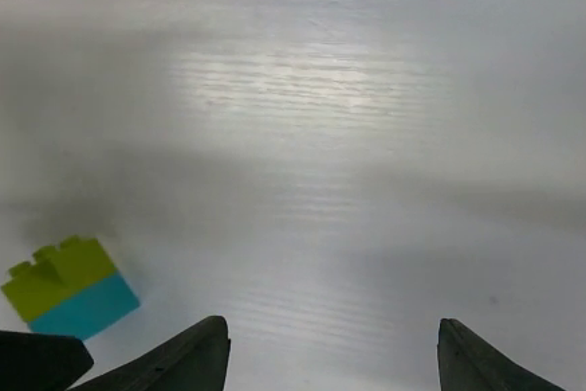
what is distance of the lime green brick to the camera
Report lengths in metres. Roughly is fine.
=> 0.22 m
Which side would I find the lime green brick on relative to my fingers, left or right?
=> left
